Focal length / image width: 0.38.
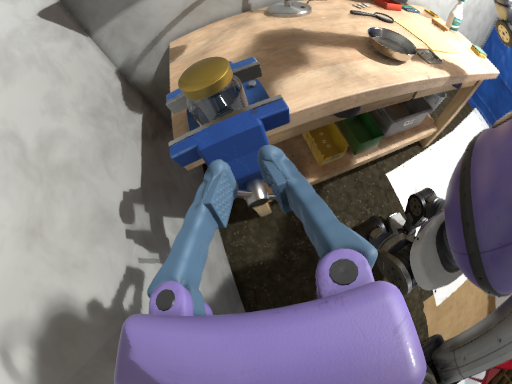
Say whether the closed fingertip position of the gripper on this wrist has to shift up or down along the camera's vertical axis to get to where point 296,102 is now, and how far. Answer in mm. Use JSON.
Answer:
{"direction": "up", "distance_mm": 158}

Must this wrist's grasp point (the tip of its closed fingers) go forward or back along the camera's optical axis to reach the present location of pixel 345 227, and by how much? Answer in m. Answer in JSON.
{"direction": "back", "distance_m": 0.068}

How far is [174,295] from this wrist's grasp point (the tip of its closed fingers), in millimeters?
94

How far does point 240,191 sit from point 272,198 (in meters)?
0.07

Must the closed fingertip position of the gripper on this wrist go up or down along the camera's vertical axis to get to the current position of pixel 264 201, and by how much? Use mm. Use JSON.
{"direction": "down", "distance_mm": 27}

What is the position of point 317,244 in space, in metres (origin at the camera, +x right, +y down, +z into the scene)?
(0.025, 0.021, 0.074)

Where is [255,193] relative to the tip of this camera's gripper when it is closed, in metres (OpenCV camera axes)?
(0.006, 0.017, 0.103)

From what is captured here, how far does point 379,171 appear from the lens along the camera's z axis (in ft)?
3.67

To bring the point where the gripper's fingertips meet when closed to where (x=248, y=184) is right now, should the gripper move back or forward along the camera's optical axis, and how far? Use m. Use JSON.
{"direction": "forward", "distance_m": 0.109}

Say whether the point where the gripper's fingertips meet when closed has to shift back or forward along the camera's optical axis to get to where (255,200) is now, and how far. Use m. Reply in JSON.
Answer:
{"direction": "forward", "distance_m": 0.101}

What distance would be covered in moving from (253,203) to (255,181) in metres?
0.03

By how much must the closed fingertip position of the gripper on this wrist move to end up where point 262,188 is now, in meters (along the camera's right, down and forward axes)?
(0.014, 0.010, 0.108)

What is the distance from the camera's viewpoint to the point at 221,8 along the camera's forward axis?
19.97 inches

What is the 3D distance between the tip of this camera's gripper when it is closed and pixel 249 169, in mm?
97

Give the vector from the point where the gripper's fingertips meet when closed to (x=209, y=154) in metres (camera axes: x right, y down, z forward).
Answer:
(-0.044, -0.026, 0.068)

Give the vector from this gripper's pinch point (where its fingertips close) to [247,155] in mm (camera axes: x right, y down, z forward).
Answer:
(-3, -27, 83)

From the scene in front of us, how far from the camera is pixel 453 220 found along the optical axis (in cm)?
23.1

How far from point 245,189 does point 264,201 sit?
0.094ft

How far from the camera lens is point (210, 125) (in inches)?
8.02

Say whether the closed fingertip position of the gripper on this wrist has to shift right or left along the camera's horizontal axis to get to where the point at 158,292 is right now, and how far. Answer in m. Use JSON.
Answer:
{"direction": "left", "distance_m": 0.032}
